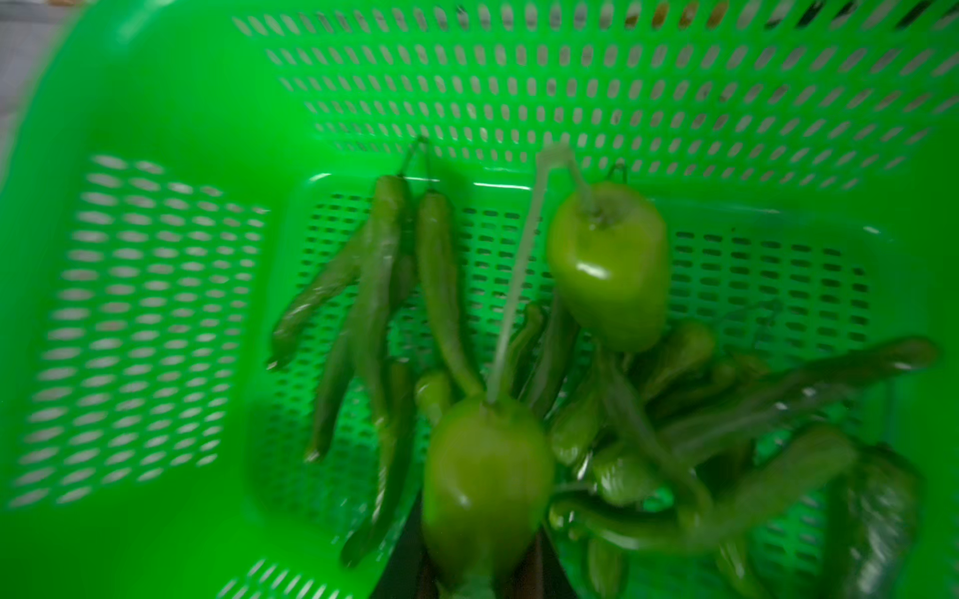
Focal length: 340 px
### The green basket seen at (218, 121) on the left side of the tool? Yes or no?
yes

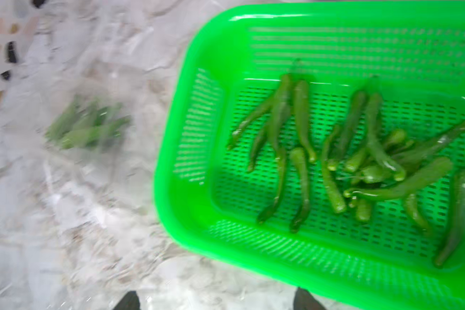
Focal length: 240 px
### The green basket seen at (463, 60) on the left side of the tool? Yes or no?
no

